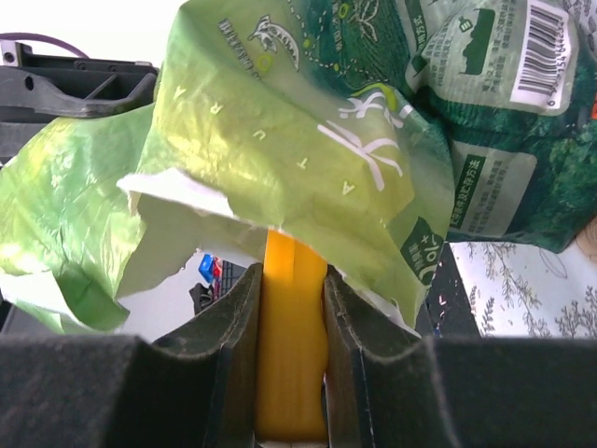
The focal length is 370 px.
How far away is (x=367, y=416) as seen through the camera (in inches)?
2.38

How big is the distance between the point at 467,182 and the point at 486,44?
5.4 cm

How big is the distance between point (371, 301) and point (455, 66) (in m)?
0.100

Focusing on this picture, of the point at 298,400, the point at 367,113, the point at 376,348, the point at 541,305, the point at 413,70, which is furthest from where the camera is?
the point at 541,305

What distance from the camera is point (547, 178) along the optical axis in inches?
5.75

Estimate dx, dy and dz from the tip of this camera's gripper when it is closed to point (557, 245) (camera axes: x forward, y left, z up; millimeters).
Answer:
(12, -116, 11)

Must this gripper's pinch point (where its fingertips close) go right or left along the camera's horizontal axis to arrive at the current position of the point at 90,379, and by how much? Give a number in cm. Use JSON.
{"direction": "left", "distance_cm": 1.7}

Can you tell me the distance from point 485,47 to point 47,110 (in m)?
0.219

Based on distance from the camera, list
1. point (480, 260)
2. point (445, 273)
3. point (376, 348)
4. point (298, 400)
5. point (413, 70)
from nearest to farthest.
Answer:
point (376, 348) < point (298, 400) < point (413, 70) < point (480, 260) < point (445, 273)

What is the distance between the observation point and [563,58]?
140mm

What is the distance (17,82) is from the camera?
205 millimetres

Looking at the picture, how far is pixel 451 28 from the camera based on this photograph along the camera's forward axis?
0.145 meters

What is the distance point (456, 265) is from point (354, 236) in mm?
196

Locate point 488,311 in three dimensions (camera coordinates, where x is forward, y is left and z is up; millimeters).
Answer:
(227, -118, -52)

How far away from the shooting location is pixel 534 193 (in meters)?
0.150

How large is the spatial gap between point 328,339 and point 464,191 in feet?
0.314

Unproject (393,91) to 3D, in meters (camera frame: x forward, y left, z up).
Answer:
(0.151, -0.039, 0.056)

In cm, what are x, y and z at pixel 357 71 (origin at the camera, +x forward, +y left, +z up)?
(15.1, -2.4, 6.5)

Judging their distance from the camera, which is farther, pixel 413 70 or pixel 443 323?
pixel 443 323

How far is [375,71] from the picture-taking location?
0.504ft

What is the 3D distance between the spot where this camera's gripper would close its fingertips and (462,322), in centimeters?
17.5

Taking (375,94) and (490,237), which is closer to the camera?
(375,94)

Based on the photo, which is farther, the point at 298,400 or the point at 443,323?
the point at 443,323

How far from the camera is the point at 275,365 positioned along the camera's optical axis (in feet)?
0.327

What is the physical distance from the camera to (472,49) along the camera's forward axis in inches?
5.56

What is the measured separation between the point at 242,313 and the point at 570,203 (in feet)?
0.453

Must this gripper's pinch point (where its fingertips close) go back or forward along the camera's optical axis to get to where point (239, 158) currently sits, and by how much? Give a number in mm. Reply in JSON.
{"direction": "back", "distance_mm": 47}
